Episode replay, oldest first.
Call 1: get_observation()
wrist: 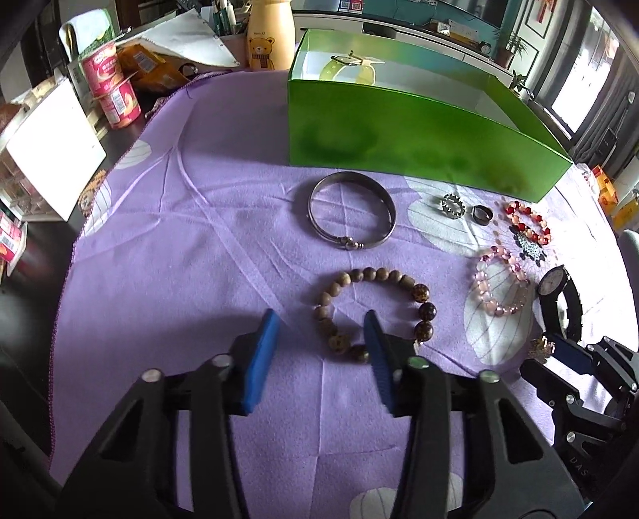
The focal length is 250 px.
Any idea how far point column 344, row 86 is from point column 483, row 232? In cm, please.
15.4 centimetres
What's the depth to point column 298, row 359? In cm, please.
12.0 centimetres
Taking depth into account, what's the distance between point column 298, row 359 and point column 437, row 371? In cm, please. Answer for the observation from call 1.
7.3 centimetres
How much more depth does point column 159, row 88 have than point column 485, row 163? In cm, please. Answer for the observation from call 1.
7.8 centimetres
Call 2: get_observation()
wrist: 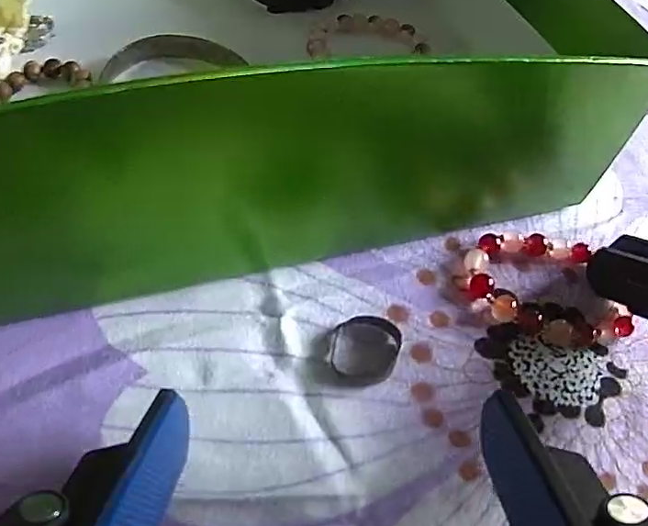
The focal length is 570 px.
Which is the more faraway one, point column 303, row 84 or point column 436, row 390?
point column 436, row 390
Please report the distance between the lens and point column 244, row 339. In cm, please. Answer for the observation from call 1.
9.4 centimetres
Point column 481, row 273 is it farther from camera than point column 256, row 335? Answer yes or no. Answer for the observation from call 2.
yes
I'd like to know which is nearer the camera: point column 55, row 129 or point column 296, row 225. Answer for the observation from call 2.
point column 55, row 129
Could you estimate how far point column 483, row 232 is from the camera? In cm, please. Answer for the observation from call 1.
17.0 centimetres
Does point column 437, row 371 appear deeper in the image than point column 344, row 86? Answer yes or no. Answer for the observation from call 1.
no
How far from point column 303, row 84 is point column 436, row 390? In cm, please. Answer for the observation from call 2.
9.2 centimetres
